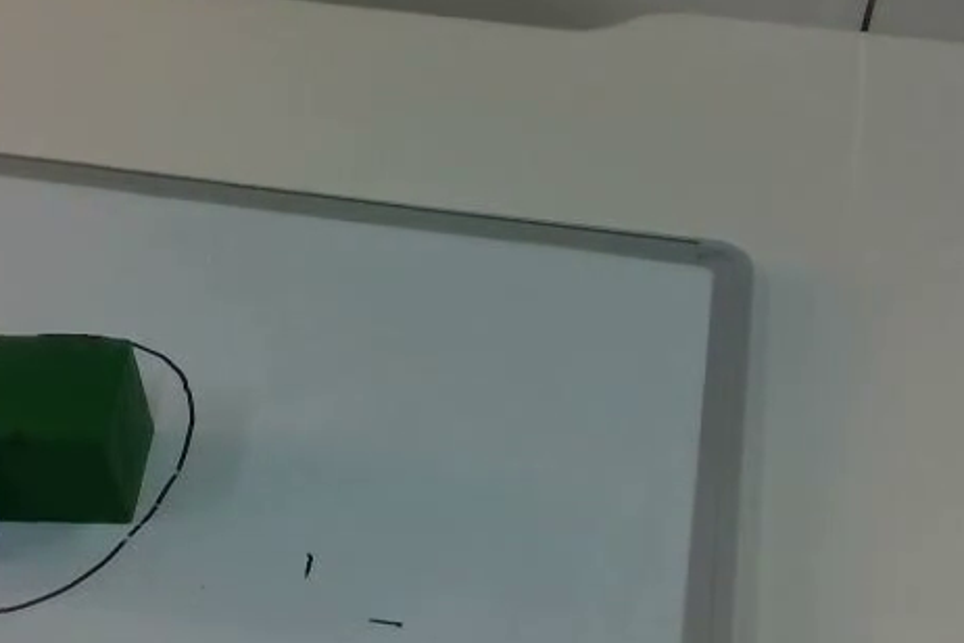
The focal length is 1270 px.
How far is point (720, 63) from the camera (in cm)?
67.5
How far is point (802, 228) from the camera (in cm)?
58.3
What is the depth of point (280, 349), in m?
0.529
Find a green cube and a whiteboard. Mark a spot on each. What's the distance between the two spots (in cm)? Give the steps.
Green cube: pixel (55, 431), depth ~ 42.9 cm
Whiteboard: pixel (472, 410), depth ~ 50.7 cm
Offset across the image ~ 14.3 cm
Depth offset = 50.7 - 42.9 = 7.8 cm
Total distance = sqrt(offset across the image**2 + depth offset**2) = sqrt(14.3**2 + 7.8**2) = 16.3 cm
